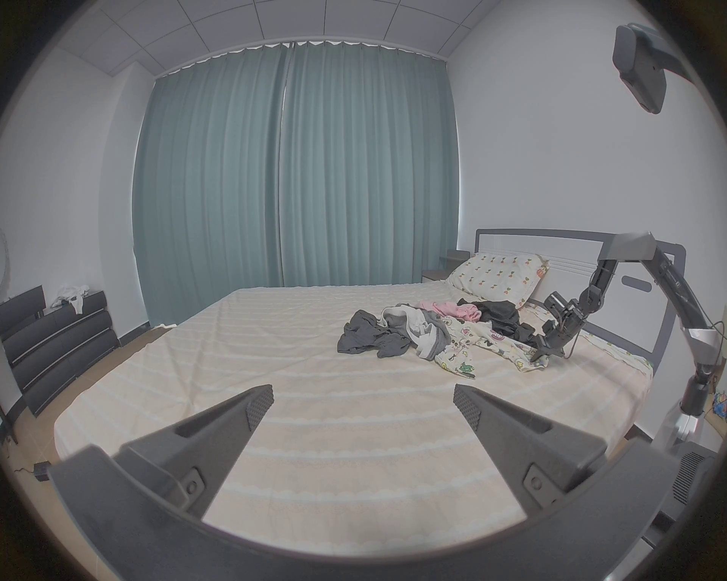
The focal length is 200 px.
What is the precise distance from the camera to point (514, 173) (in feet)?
3.32

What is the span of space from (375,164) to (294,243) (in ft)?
3.18

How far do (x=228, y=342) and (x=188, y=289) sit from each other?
1.46m

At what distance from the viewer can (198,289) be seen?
1508 mm

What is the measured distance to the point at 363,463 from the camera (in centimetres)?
25.6

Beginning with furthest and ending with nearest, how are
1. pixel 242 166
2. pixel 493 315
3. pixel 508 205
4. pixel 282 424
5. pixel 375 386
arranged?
1. pixel 242 166
2. pixel 508 205
3. pixel 493 315
4. pixel 375 386
5. pixel 282 424

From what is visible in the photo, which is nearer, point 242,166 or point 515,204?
point 515,204

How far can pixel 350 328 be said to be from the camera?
0.65 metres

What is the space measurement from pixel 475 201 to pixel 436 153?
0.61 m

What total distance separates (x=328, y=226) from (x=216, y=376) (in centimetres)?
138.7

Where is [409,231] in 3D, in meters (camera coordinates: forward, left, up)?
(1.708, -0.425, 0.532)

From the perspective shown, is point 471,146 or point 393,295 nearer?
point 393,295

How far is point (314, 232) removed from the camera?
1.57 metres

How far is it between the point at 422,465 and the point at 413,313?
497 millimetres

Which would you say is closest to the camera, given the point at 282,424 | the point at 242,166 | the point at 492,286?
the point at 282,424

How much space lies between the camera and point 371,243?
1690mm

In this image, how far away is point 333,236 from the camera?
1604 mm

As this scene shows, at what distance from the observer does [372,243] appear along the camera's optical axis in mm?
1692

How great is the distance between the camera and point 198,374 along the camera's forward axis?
0.43m

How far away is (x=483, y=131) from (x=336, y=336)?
6.300 feet

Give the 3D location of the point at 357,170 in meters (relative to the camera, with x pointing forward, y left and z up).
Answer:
(1.499, 0.047, 1.010)

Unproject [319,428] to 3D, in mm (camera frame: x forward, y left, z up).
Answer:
(323, 83, -265)

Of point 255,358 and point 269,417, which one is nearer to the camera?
point 269,417
